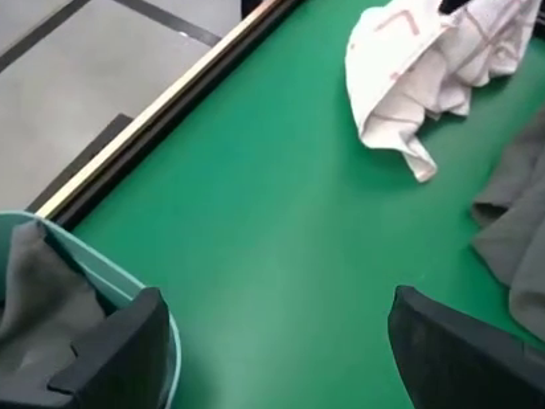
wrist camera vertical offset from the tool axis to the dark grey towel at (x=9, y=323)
down by 11.8 centimetres
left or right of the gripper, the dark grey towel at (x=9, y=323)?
left
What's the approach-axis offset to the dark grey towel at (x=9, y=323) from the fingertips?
18.4 centimetres
